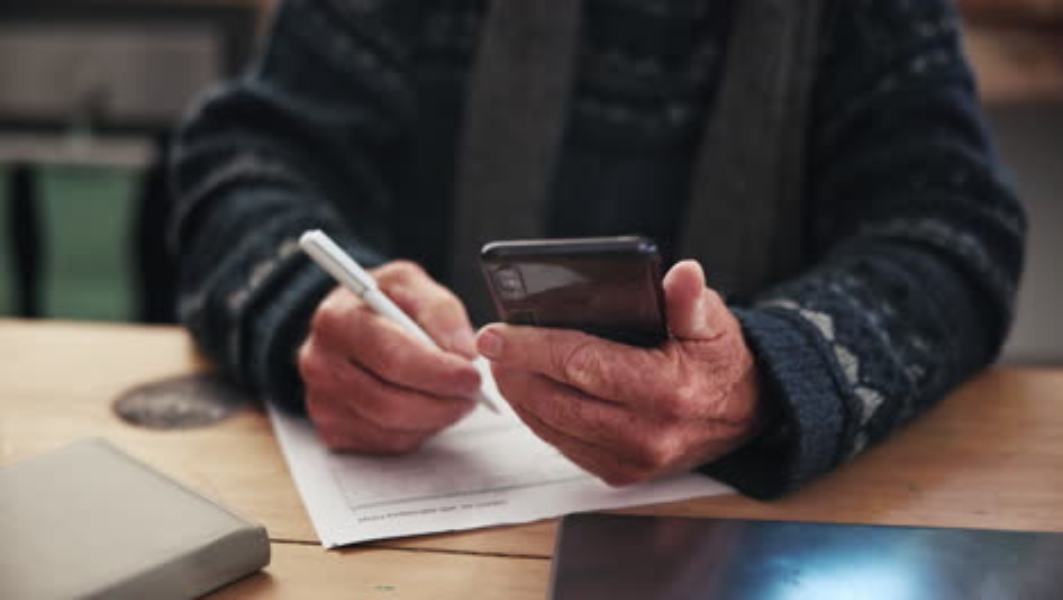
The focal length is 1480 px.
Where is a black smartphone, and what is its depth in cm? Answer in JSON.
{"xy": [580, 285], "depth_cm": 71.2}
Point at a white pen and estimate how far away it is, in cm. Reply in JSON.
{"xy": [369, 289], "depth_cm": 81.8}
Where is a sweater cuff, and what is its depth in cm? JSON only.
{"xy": [789, 405], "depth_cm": 78.5}
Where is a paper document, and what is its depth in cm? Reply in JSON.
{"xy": [453, 482], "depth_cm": 80.1}
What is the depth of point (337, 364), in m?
0.83
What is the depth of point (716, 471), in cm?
81.1
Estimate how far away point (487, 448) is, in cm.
84.3
